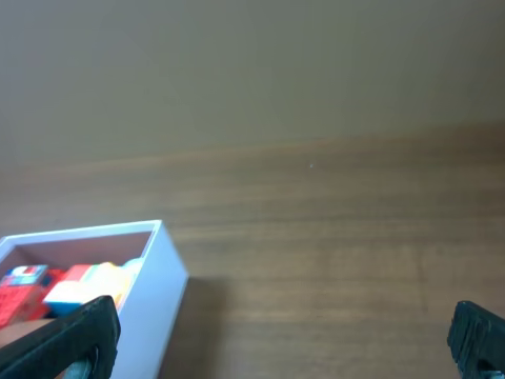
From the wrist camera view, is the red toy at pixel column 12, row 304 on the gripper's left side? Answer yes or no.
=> Yes
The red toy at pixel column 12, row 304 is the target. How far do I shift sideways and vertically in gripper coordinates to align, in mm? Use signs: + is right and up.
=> (-269, -166)
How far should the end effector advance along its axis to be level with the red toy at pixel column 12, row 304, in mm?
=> 176
